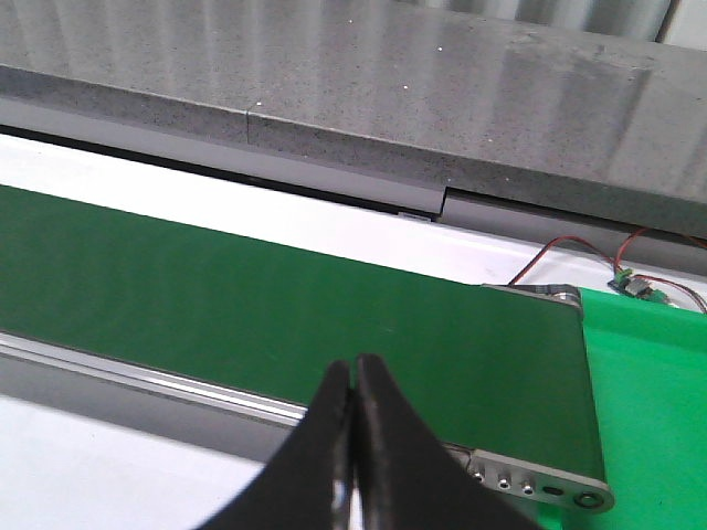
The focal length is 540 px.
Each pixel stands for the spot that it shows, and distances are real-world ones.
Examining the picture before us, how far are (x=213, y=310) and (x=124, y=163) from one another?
365mm

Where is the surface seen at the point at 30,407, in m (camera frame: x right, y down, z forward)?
(-0.228, 0.111, 0.391)

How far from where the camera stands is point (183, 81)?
64.2cm

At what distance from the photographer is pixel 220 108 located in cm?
59.4

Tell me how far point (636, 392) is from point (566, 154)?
0.260 meters

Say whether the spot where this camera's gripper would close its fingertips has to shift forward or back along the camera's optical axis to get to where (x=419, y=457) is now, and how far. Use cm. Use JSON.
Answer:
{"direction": "back", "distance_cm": 4.1}

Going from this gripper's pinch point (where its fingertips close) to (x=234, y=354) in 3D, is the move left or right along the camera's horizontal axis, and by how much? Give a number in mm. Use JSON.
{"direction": "left", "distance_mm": 78}

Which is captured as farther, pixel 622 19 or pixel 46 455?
pixel 622 19

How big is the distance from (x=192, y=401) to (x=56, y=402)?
12.0cm

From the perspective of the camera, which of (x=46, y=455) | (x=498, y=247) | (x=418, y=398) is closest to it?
(x=418, y=398)

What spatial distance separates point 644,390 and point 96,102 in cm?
62.7

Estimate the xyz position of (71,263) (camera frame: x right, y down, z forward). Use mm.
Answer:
(-209, 8, 411)

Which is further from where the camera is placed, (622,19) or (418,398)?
(622,19)

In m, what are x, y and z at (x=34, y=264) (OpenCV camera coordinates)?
(-0.233, 0.009, 0.406)

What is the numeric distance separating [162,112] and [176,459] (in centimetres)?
39.4

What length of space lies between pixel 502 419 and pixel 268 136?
0.395m

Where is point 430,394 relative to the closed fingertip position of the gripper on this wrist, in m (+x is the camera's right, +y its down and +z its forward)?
(0.048, 0.058, 0.229)

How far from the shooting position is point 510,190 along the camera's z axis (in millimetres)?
569

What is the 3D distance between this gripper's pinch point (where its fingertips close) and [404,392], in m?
0.237

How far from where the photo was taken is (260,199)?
632 mm

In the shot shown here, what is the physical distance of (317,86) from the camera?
2.203ft

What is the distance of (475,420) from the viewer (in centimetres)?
33.3

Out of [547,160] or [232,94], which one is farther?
[232,94]

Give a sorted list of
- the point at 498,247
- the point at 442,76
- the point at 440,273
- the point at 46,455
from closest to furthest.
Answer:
the point at 46,455 < the point at 440,273 < the point at 498,247 < the point at 442,76

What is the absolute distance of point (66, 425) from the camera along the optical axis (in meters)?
0.383

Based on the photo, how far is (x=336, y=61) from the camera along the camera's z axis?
754 millimetres

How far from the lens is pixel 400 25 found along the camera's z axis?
93.2cm
